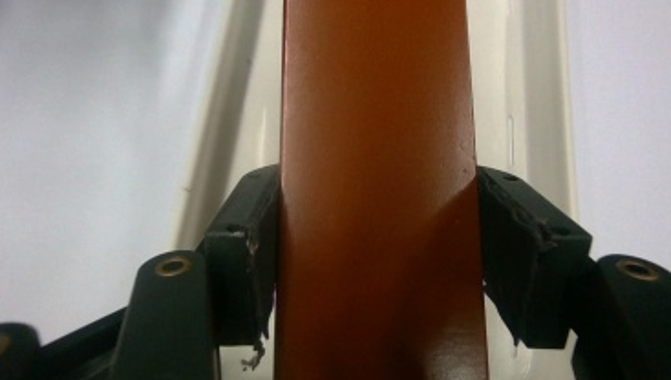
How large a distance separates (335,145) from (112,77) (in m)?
0.192

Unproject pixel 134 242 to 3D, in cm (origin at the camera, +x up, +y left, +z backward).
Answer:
(-2.6, 10.2, -20.3)

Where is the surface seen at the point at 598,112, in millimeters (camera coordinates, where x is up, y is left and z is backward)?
(57, -193, -286)

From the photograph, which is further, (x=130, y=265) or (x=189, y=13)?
(x=189, y=13)

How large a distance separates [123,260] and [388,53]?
0.579ft

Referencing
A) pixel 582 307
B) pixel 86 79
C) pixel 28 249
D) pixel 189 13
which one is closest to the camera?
pixel 582 307

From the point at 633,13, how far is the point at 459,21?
0.333 metres

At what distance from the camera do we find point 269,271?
7.8 cm

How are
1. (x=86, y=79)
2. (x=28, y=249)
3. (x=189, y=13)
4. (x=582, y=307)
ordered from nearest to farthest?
(x=582, y=307) → (x=28, y=249) → (x=86, y=79) → (x=189, y=13)

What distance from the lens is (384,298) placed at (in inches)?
3.09

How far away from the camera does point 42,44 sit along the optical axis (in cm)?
21.5

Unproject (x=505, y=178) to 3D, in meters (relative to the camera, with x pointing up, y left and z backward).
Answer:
(0.003, -0.037, -0.087)

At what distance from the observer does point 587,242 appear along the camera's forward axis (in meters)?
0.065

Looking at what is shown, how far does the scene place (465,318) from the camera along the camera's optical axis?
0.079 m

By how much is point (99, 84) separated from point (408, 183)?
0.673ft

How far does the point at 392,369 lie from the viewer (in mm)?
77

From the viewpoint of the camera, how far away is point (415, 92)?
3.35 inches

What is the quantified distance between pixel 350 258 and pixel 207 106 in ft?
0.459

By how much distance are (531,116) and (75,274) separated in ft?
0.909

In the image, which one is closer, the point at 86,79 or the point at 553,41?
the point at 86,79

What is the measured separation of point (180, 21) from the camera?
0.767 feet

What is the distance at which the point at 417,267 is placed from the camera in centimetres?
8.0
